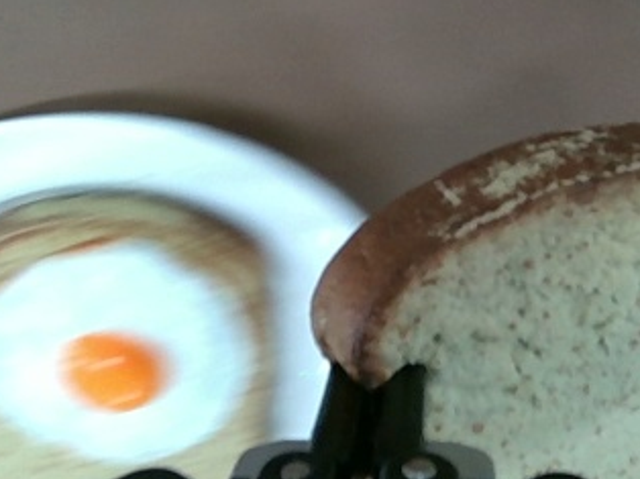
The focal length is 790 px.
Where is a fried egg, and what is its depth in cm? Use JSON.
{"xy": [113, 351], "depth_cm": 27.7}
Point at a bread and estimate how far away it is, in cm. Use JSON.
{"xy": [553, 274], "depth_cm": 17.4}
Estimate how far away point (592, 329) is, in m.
0.19
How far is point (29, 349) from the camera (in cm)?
27.2
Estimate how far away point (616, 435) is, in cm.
21.2
